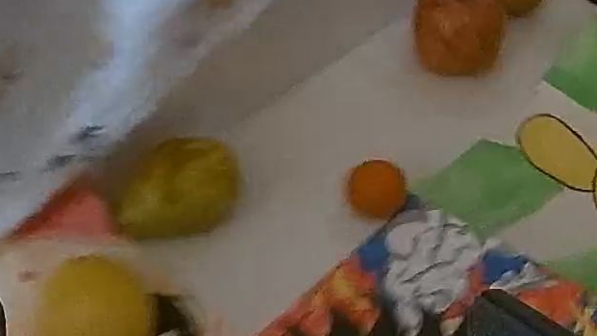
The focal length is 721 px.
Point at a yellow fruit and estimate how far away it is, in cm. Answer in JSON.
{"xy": [97, 312], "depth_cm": 32.2}
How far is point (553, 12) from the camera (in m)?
0.477
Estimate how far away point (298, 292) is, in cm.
36.5
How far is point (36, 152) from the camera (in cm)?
36.0
